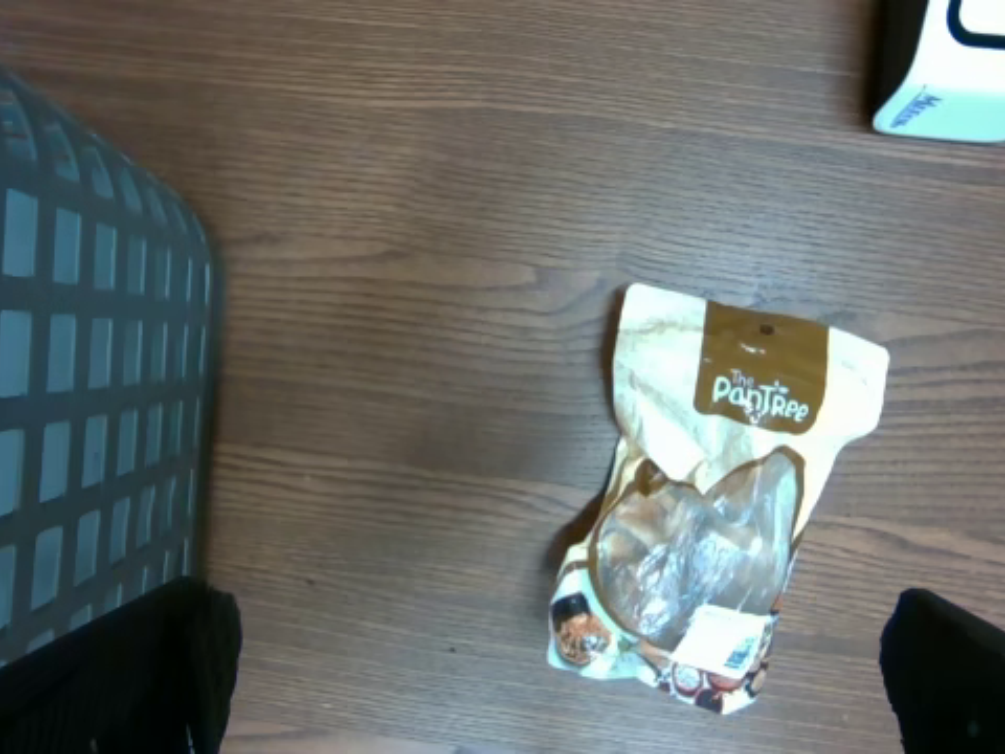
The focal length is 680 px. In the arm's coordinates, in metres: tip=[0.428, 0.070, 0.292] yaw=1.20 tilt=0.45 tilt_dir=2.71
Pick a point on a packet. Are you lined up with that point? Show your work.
Packet: pixel (746, 386)
Going straight down, the gripper lands at: (535, 432)
Gap right in the image ≈ 0.108 m
Gap up in the image ≈ 0.028 m
Image right, in the arm's axes = (cos(yaw), sin(yaw)) = (cos(1.20), sin(1.20)) = (0.362, 0.932)
Image up, in the arm's axes = (-sin(yaw), cos(yaw)) = (-0.932, 0.362)
Move = gap right × image right + gap up × image up = 0.108 × (0.362, 0.932) + 0.028 × (-0.932, 0.362) = (0.013, 0.111) m
Target = tip + move = (0.428, 0.070) + (0.013, 0.111) = (0.441, 0.181) m
Distance to move = √(0.013² + 0.111²) = 0.112 m
Lined up (within 0.02 m)? 0.112 ≥ 0.02, so no
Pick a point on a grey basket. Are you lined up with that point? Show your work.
Grey basket: pixel (53, 275)
Going straight down, the gripper lands at: (535, 432)
Gap right in the image ≈ -0.163 m
Gap up in the image ≈ 0.065 m
Image right, in the arm's axes = (cos(yaw), sin(yaw)) = (cos(1.20), sin(1.20)) = (0.362, 0.932)
Image up, in the arm's axes = (-sin(yaw), cos(yaw)) = (-0.932, 0.362)
Move = gap right × image right + gap up × image up = -0.163 × (0.362, 0.932) + 0.065 × (-0.932, 0.362) = (-0.120, -0.128) m
Target = tip + move = (0.428, 0.070) + (-0.120, -0.128) = (0.308, -0.058) m
Distance to move = √((-0.120)² + (-0.128)²) = 0.175 m
Lined up (within 0.02 m)? 0.175 ≥ 0.02, so no
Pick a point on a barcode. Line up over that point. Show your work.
Barcode: pixel (738, 660)
Going straight down, the gripper lands at: (535, 432)
Gap right in the image ≈ 0.112 m
Gap up in the image ≈ -0.123 m
Image right, in the arm's axes = (cos(yaw), sin(yaw)) = (cos(1.20), sin(1.20)) = (0.362, 0.932)
Image up, in the arm's axes = (-sin(yaw), cos(yaw)) = (-0.932, 0.362)
Move = gap right × image right + gap up × image up = 0.112 × (0.362, 0.932) + (-0.123) × (-0.932, 0.362) = (0.155, 0.060) m
Target = tip + move = (0.428, 0.070) + (0.155, 0.060) = (0.583, 0.130) m
Distance to move = √(0.155² + 0.060²) = 0.166 m
Already lined up (within 0.02 m)? 0.166 ≥ 0.02, so no
